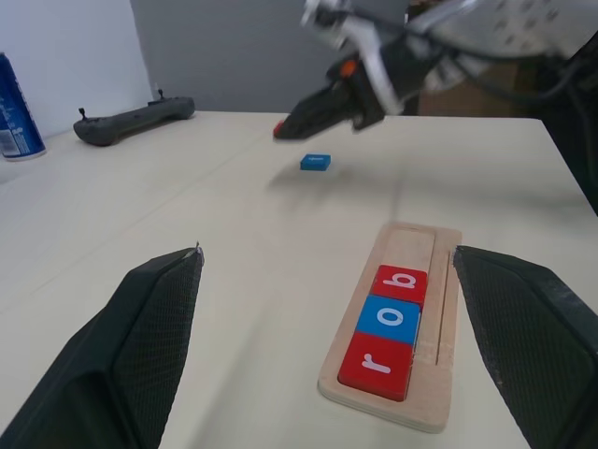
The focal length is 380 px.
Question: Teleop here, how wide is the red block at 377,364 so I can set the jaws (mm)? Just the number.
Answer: 31

